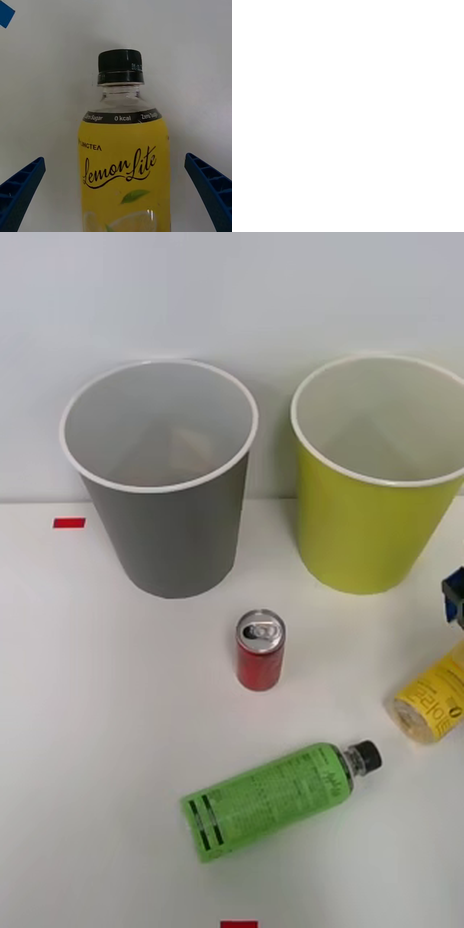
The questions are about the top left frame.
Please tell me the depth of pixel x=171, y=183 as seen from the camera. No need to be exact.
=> 0.17 m
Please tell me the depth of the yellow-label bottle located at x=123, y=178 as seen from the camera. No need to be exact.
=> 0.11 m
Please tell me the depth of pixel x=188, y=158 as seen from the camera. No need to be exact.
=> 0.14 m
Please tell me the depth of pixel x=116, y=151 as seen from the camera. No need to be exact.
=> 0.11 m
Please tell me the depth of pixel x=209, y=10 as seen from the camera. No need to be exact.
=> 0.15 m
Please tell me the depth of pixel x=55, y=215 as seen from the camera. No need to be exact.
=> 0.19 m
